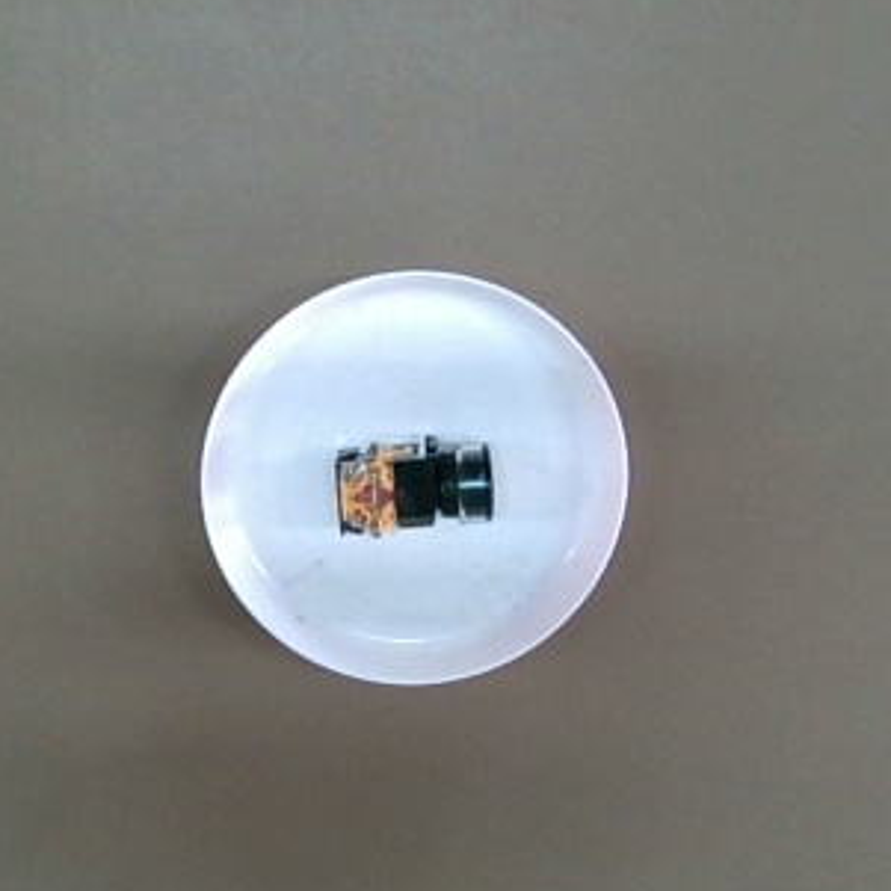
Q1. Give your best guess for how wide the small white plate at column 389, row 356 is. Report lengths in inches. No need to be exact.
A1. Approximately 7 inches

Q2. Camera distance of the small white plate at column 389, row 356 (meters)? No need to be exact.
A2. Approximately 0.50 meters

